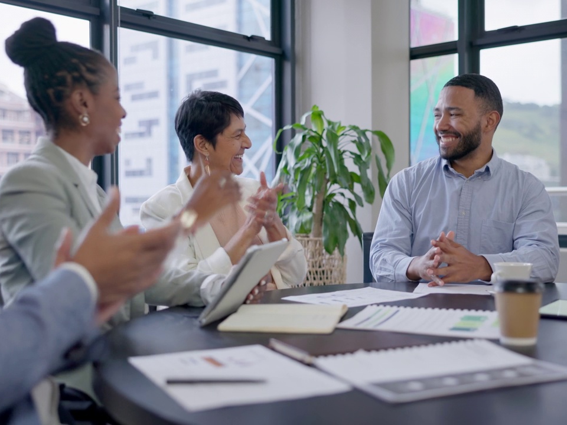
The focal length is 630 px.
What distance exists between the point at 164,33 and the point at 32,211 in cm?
322

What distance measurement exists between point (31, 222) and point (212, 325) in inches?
16.6

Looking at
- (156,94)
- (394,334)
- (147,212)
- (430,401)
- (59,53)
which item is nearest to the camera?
(430,401)

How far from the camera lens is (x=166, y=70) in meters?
4.25

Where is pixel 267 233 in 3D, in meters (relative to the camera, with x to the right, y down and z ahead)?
(-0.06, 0.08, 2.28)

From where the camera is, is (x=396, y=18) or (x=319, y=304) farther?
(x=396, y=18)

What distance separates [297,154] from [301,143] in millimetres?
77

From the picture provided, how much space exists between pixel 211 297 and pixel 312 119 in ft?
8.94

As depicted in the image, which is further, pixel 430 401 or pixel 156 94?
pixel 156 94

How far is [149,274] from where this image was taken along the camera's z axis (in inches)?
34.8

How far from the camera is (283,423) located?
0.73 metres

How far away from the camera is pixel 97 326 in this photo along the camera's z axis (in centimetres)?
90

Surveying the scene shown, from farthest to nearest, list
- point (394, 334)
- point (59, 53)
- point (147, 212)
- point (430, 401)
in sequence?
1. point (147, 212)
2. point (59, 53)
3. point (394, 334)
4. point (430, 401)

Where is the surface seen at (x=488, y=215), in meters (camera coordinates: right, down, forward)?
(0.83, 0.01, 2.55)

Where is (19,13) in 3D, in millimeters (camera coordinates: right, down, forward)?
(-1485, -1120, 3501)

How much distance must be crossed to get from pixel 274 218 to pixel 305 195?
184cm

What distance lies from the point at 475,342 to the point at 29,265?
85 cm

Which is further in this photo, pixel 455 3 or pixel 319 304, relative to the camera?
pixel 455 3

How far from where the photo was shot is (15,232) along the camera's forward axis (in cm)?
123

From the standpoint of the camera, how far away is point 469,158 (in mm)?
2732

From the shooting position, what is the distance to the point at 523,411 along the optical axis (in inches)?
30.2

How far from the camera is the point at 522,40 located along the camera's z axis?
4.39m

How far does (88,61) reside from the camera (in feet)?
4.96
